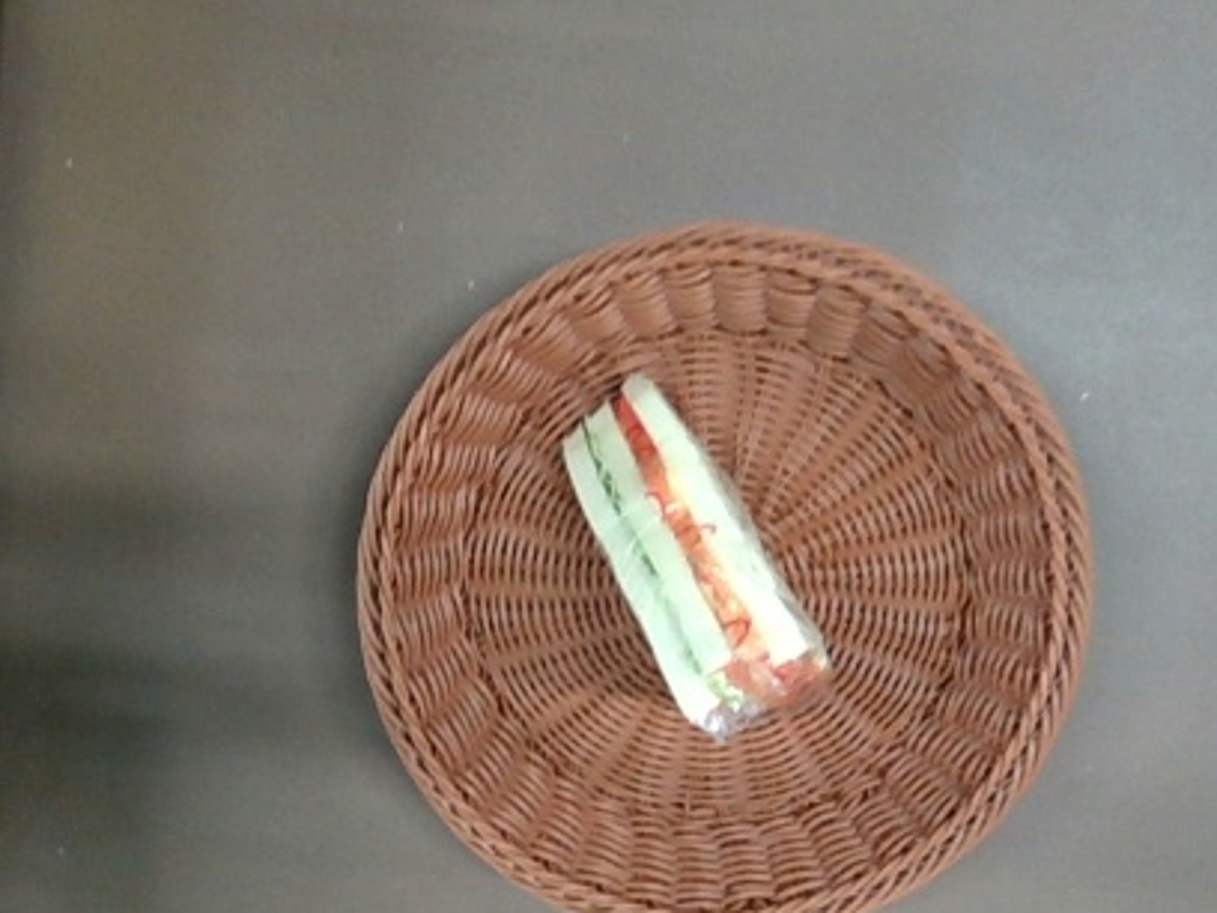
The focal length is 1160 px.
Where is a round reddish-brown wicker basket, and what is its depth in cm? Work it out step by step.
Pixel: (436, 642)
Endpoints: (359, 583), (1090, 583)
Size in the image = 1090 − 359 = 731 px
Real size ≈ 29.4 cm
Distance from the camera = focal length × real size ÷ size in the image = 1160 × 29.4 ÷ 731 = 46.7 cm
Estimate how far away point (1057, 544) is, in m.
0.451
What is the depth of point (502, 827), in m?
0.501
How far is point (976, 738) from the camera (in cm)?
49.1
